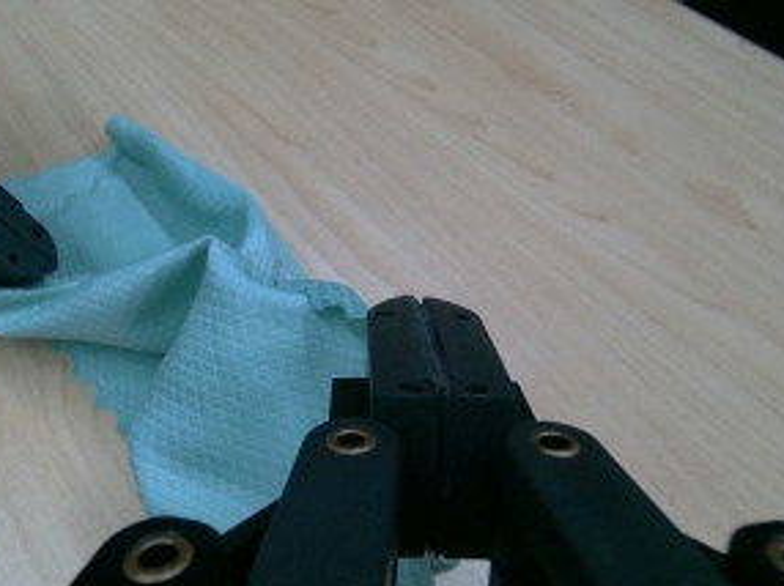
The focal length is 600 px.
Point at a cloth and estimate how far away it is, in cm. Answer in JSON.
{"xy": [231, 302], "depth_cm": 17.0}
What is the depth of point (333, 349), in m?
0.16
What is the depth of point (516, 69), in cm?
34.6
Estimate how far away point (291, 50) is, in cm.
32.9
